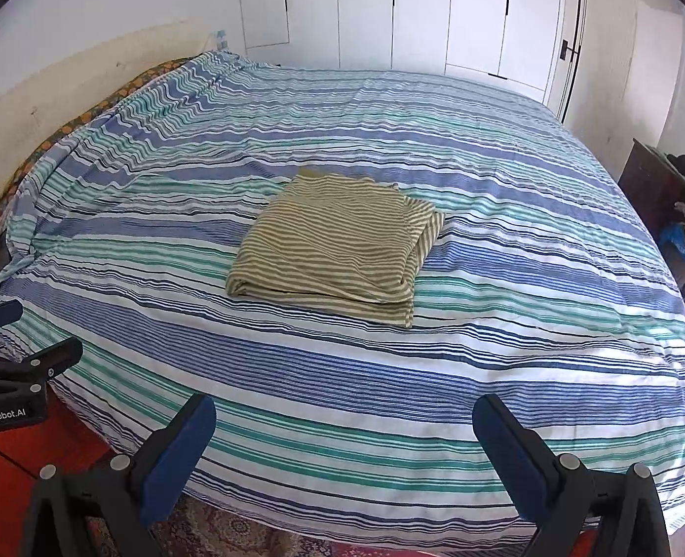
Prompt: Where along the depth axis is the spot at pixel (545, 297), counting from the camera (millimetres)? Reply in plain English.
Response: The spot at pixel (545, 297) is at a depth of 328 millimetres.

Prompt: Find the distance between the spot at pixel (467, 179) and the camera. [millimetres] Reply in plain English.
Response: Seen from the camera, the spot at pixel (467, 179) lies at a depth of 507 millimetres.

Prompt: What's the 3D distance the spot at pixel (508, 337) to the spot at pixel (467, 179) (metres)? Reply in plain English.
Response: The straight-line distance between the spot at pixel (508, 337) and the spot at pixel (467, 179) is 0.331 metres.

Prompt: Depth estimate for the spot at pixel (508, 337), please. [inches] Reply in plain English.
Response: In camera coordinates, the spot at pixel (508, 337) has a depth of 11.5 inches.

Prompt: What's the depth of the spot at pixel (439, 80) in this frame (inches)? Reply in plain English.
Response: In this image, the depth of the spot at pixel (439, 80) is roughly 46.5 inches.

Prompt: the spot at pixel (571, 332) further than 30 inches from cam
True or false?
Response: False.

